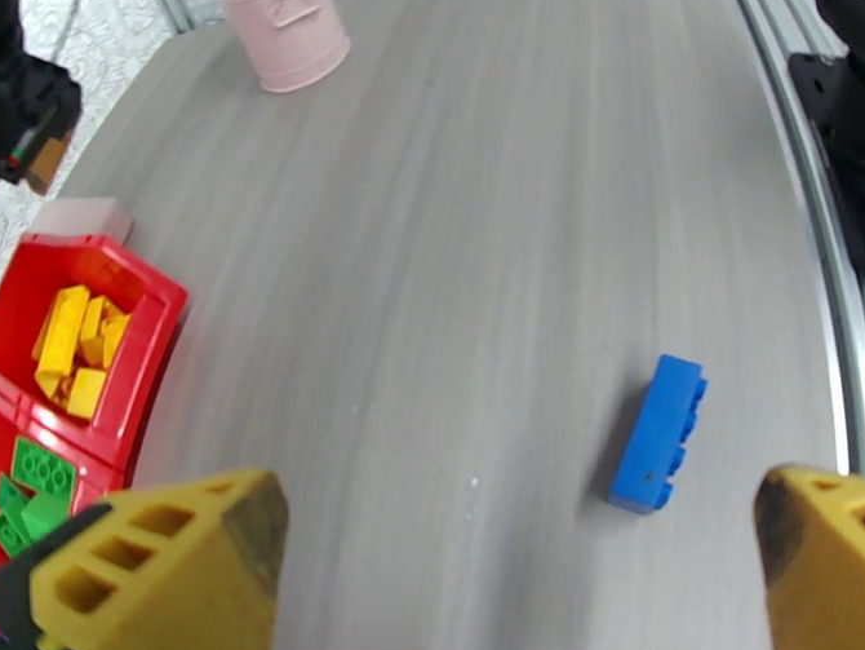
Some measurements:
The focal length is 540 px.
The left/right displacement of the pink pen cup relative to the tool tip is 0.180 m left.
